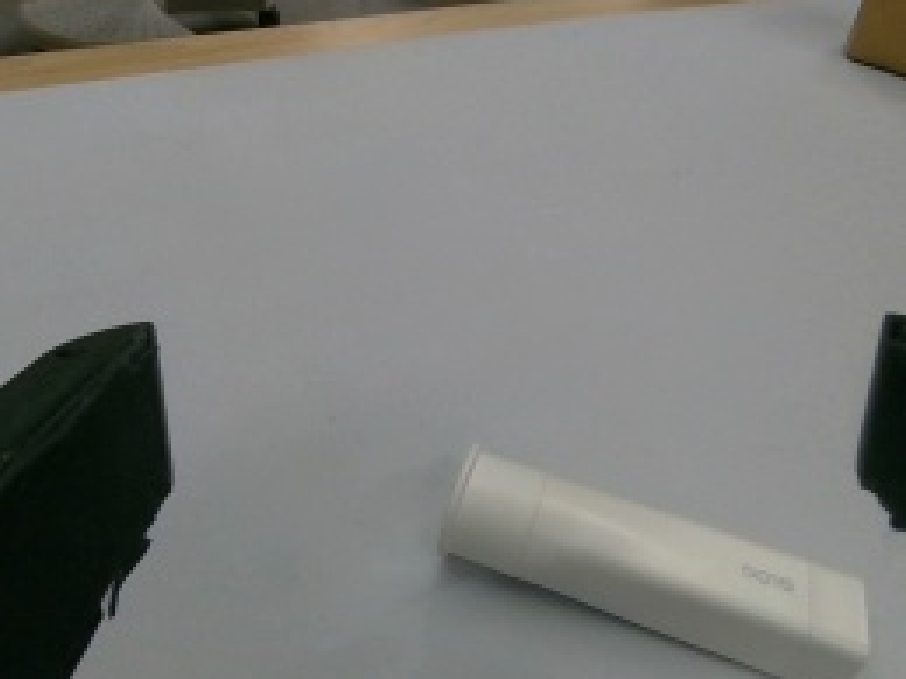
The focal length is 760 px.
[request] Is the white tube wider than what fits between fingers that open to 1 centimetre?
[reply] yes
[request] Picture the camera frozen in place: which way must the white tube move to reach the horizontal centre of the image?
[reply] left
